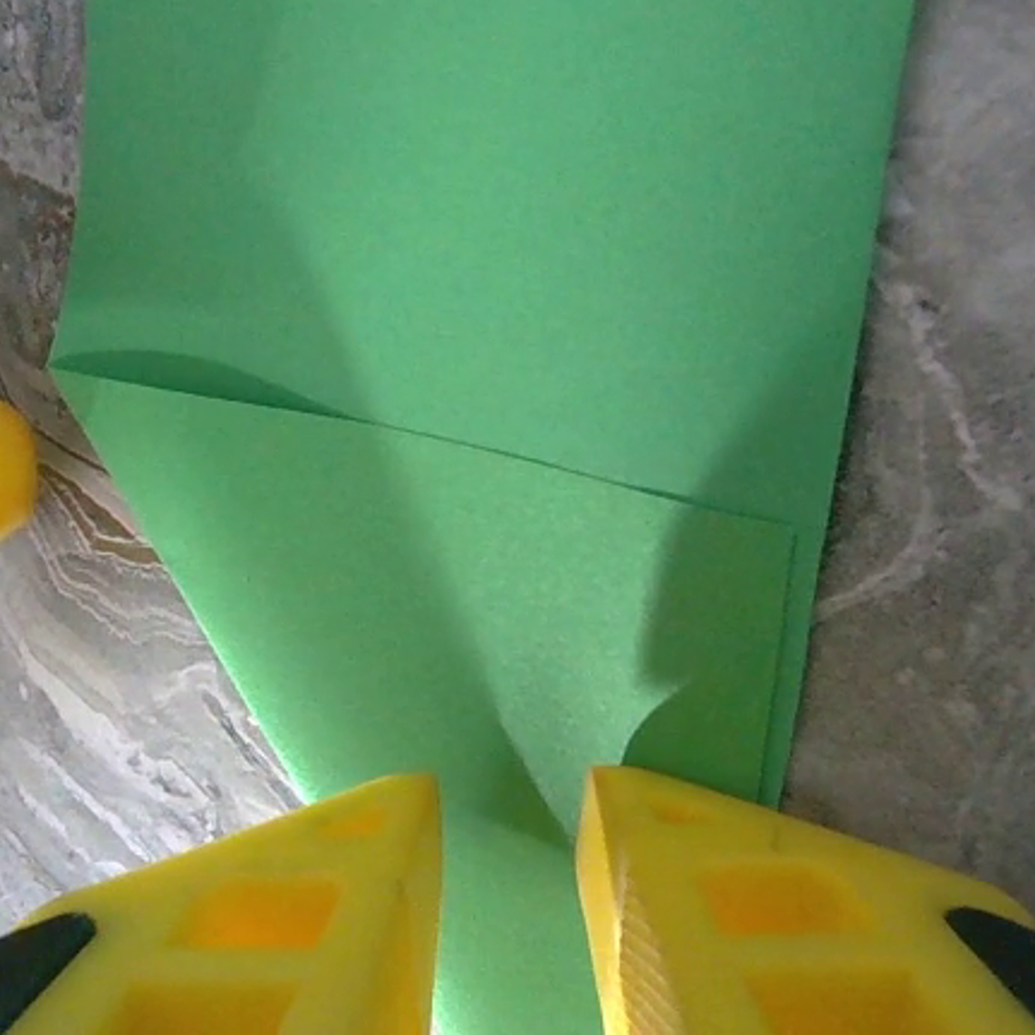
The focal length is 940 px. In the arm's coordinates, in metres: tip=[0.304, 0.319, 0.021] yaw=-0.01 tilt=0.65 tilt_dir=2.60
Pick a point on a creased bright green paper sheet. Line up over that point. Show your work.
Creased bright green paper sheet: at (452, 361)
Going straight down, the gripper lands at: (541, 799)
Gap right in the picture: about -0.008 m
Gap up in the picture: about 0.045 m
Picture right, in the arm's axes = (cos(yaw), sin(yaw)) = (cos(-0.01), sin(-0.01)) = (1.000, -0.010)
Picture up, in the arm's axes = (-sin(yaw), cos(yaw)) = (0.010, 1.000)
Move = gap right * picture right + gap up * picture up = -0.008 * (1.000, -0.010) + 0.045 * (0.010, 1.000) = (-0.008, 0.045) m
Goal = tip + move = (0.304, 0.319) + (-0.008, 0.045) = (0.296, 0.364) m
Distance to move = sqrt((-0.008)^2 + 0.045^2) = 0.046 m
Lined up before moving (within 0.02 m)? 0.046 >= 0.02, so no
